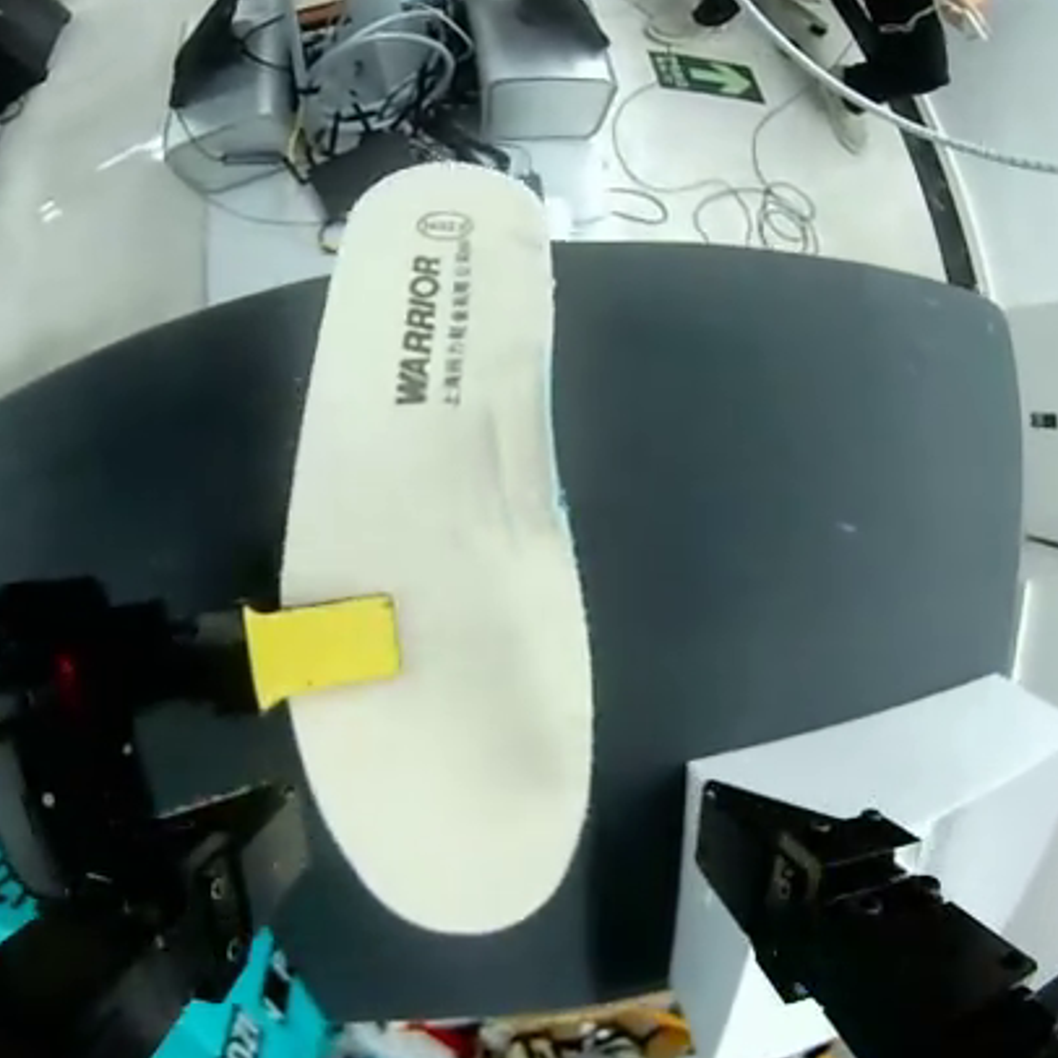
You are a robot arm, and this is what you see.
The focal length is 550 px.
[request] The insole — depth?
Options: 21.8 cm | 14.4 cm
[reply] 14.4 cm
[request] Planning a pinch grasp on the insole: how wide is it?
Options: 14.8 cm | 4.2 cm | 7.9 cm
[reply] 7.9 cm
